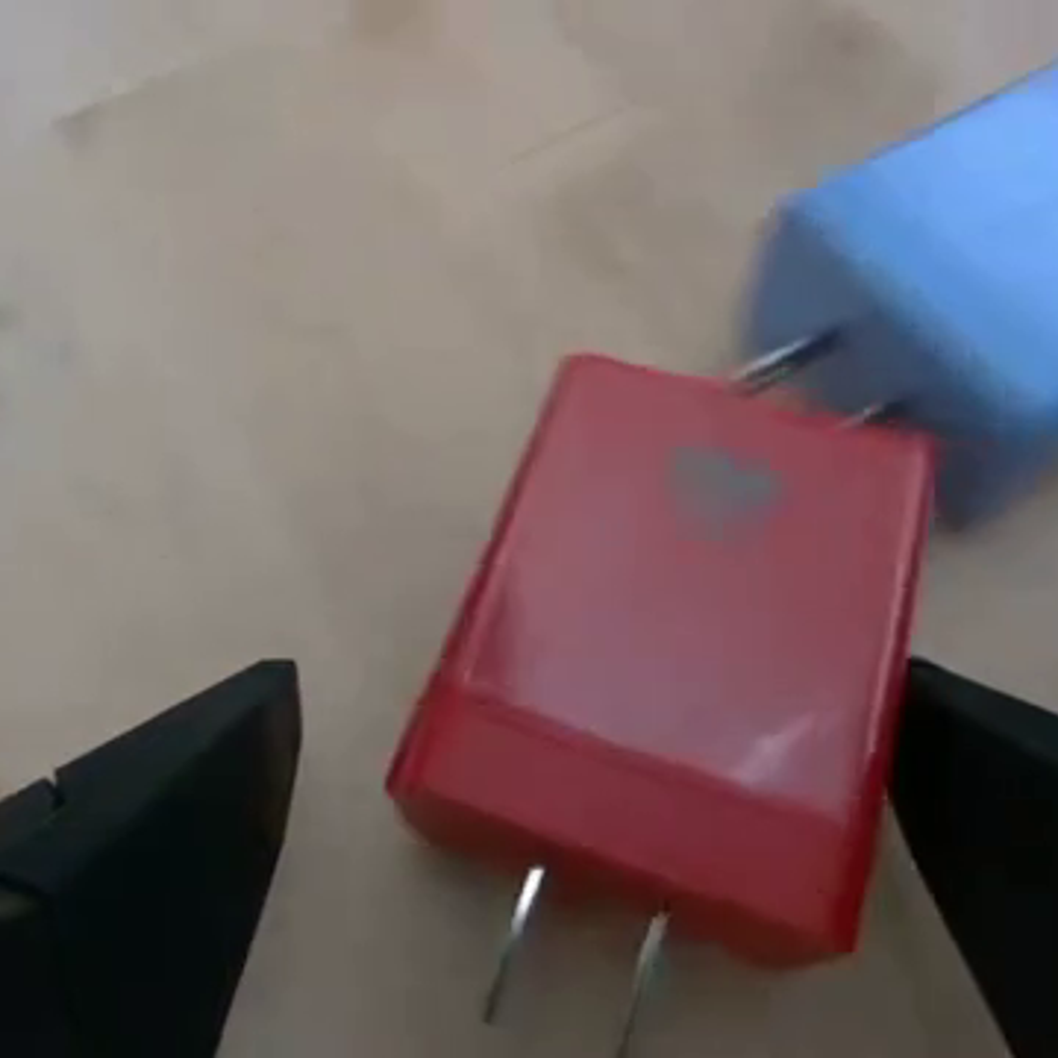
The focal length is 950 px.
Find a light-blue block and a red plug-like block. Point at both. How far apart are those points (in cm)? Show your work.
Light-blue block: pixel (1027, 254), depth ~ 11.5 cm
Red plug-like block: pixel (648, 747), depth ~ 8.8 cm
Difference across the image ~ 7.4 cm
Depth difference = 11.5 - 8.8 = 2.7 cm
Straight-line distance = sqrt(difference across the image**2 + depth difference**2) = sqrt(7.4**2 + 2.7**2) = 7.9 cm
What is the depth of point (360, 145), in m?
0.16
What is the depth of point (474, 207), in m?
0.16
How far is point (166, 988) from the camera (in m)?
0.07
